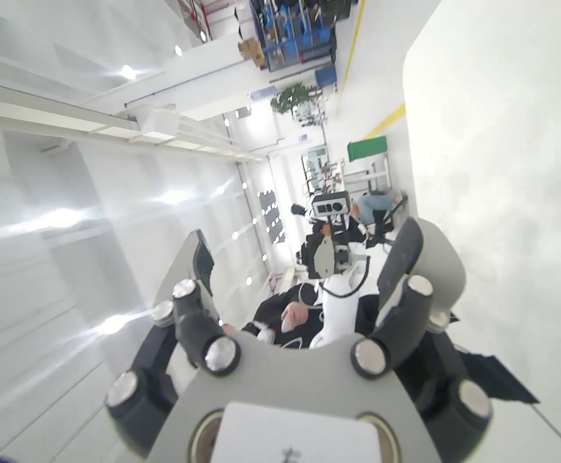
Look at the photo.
**Question:** Estimate depth: pixel (161, 47). Reply in plain English.
**Answer:** That's 16.0 feet.

**Question:** what depth is the green bin at (367, 149) at
Reply in plain English.
**Answer:** Around 8.3 feet.

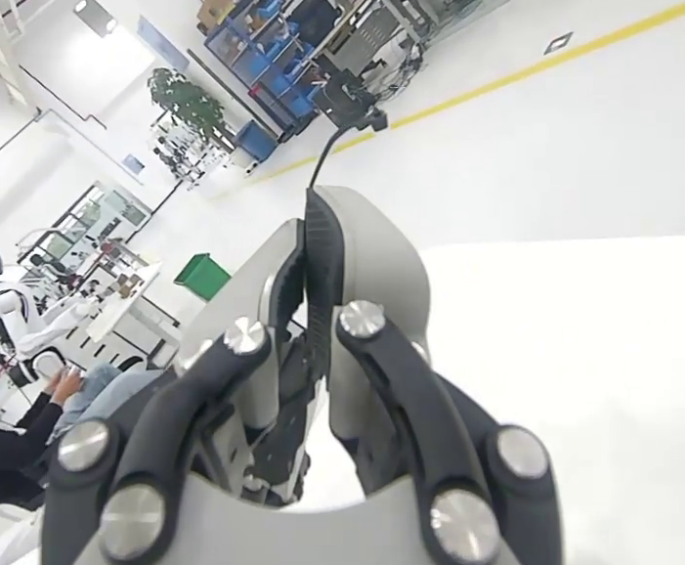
**Question:** Estimate depth: pixel (284, 134). Reply in plain English.
**Answer:** That's 16.5 feet.

**Question:** what depth is pixel (633, 87) at
Reply in plain English.
**Answer:** Around 5.4 feet.

